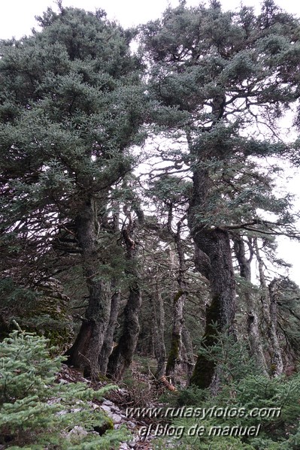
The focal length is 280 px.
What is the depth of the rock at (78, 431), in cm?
240.8
